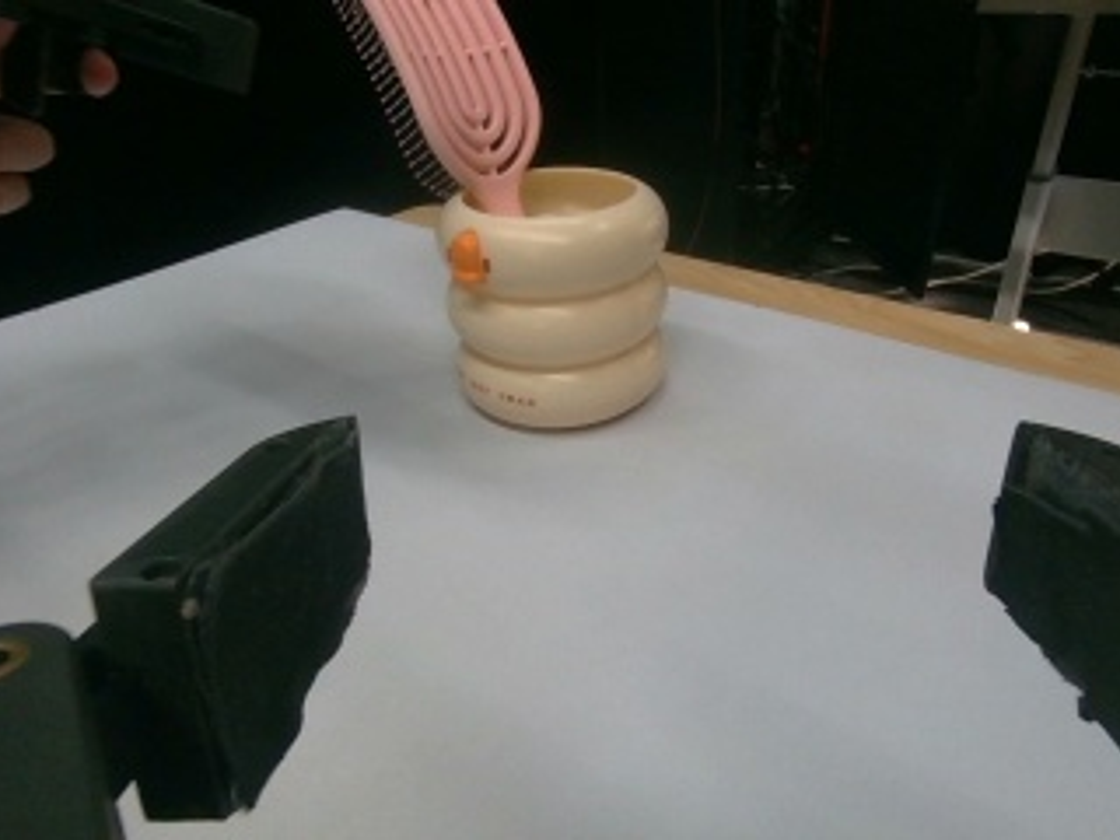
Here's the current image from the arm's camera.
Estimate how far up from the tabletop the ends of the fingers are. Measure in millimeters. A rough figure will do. I'd estimate 125 mm.
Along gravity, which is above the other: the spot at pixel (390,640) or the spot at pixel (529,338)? It's the spot at pixel (529,338).
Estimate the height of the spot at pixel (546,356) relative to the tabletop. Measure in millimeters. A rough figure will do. Its height is 43 mm.
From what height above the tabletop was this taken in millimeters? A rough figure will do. It's 190 mm up.
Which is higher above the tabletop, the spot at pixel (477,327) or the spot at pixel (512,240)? It's the spot at pixel (512,240).
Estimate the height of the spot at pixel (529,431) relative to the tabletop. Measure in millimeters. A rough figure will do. It's 0 mm up.
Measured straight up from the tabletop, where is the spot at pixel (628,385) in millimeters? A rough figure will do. Its height is 20 mm.
